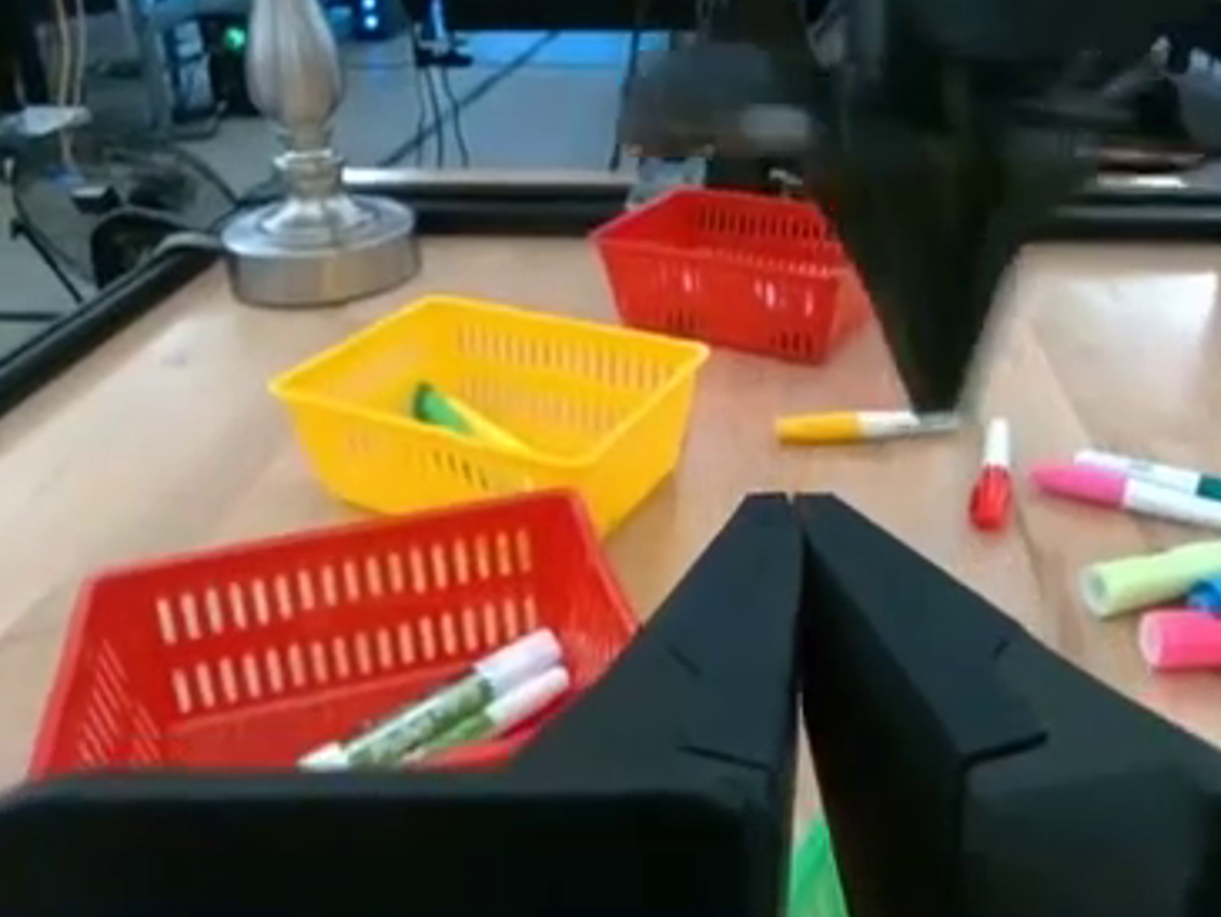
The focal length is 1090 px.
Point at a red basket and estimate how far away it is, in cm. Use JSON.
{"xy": [249, 647], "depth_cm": 34.6}
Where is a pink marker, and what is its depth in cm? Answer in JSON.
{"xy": [1185, 637], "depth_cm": 35.9}
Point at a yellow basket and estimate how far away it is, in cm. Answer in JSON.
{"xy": [577, 383], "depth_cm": 50.4}
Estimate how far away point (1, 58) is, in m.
3.70
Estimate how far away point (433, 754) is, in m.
0.32
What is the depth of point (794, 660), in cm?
7.6
